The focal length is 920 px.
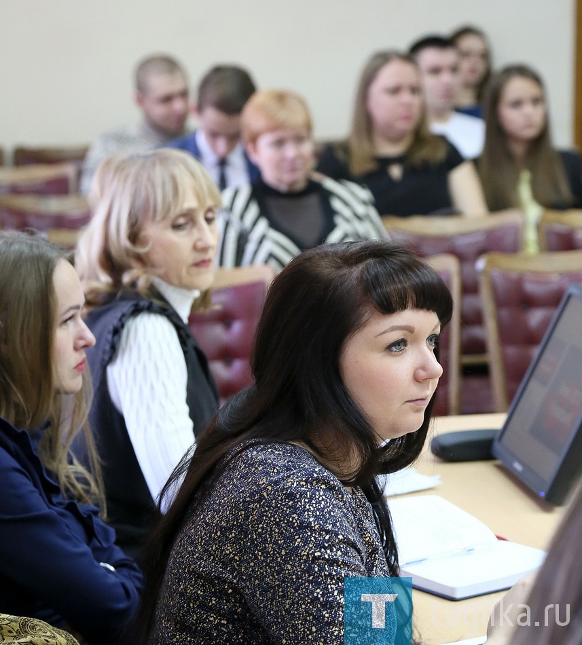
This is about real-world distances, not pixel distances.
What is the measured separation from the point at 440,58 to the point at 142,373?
4.93 metres

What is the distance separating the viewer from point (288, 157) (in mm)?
3572

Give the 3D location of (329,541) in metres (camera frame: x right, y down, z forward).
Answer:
(0.04, 0.25, 1.06)

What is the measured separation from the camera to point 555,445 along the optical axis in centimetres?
181

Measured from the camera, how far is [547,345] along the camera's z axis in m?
1.99

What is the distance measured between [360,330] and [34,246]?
703 millimetres

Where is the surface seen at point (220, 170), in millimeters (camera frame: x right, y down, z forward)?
(-374, -803, 4891)

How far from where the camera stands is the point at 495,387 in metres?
2.88

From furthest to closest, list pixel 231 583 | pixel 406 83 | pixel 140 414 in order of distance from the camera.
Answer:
pixel 406 83, pixel 140 414, pixel 231 583

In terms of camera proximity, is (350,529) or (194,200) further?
(194,200)

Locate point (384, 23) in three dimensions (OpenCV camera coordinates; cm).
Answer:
(76, -244, 755)

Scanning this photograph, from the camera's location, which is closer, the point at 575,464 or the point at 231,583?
the point at 231,583

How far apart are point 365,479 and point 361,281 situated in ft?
0.86

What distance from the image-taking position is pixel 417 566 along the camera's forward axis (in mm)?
1496

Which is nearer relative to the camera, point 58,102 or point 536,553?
point 536,553

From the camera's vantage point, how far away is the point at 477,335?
11.2ft

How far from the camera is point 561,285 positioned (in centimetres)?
285

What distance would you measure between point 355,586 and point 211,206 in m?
1.33

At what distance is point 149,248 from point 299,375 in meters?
0.99

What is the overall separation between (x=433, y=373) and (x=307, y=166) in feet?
8.23

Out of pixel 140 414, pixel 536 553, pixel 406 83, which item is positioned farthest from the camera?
pixel 406 83

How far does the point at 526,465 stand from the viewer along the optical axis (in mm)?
1878

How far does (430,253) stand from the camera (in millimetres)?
3496
